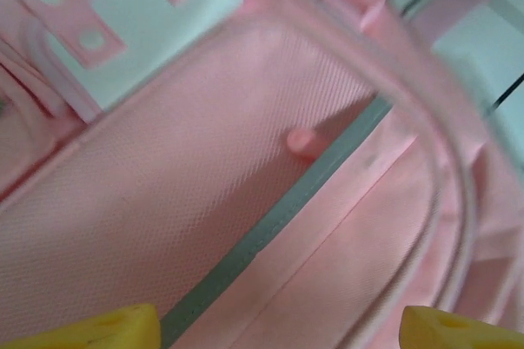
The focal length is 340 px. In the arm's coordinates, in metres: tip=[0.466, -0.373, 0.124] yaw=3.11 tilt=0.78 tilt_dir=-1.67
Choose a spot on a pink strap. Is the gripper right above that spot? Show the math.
Pink strap: at (64, 12)
Going straight down, the gripper lands at: (271, 318)
Gap right in the image: about -0.107 m
Gap up in the image: about 0.149 m
Image right, in the arm's axes = (cos(yaw), sin(yaw)) = (cos(3.11), sin(3.11)) = (-1.000, 0.032)
Image up, in the arm's axes = (-sin(yaw), cos(yaw)) = (-0.032, -1.000)
Move = gap right * image right + gap up * image up = -0.107 * (-1.000, 0.032) + 0.149 * (-0.032, -1.000) = (0.102, -0.152) m
Target = tip + move = (0.466, -0.373) + (0.102, -0.152) = (0.568, -0.525) m
Distance to move = sqrt(0.102^2 + (-0.152)^2) = 0.183 m
Lined up (within 0.02 m)? 0.183 >= 0.02, so no
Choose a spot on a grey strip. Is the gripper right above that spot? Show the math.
Grey strip: at (192, 306)
Going straight down, the gripper lands at: (271, 318)
Gap right in the image: about -0.030 m
Gap up in the image: about 0.005 m
Image right, in the arm's axes = (cos(yaw), sin(yaw)) = (cos(3.11), sin(3.11)) = (-1.000, 0.032)
Image up, in the arm's axes = (-sin(yaw), cos(yaw)) = (-0.032, -1.000)
Move = gap right * image right + gap up * image up = -0.030 * (-1.000, 0.032) + 0.005 * (-0.032, -1.000) = (0.030, -0.006) m
Target = tip + move = (0.466, -0.373) + (0.030, -0.006) = (0.496, -0.379) m
Distance to move = sqrt(0.030^2 + (-0.006)^2) = 0.031 m
Lined up (within 0.02 m)? 0.031 >= 0.02, so no
